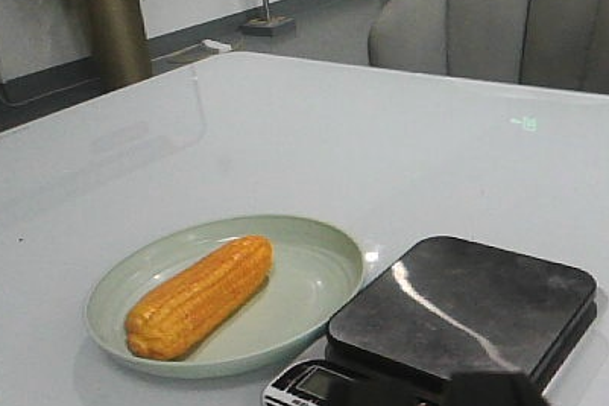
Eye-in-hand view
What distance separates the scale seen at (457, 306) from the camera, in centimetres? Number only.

47.4

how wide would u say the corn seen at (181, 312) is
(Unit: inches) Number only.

1.7

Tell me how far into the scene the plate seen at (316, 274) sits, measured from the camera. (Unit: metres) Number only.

0.577

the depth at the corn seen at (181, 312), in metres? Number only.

0.490

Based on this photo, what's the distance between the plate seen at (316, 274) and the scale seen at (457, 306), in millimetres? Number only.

146

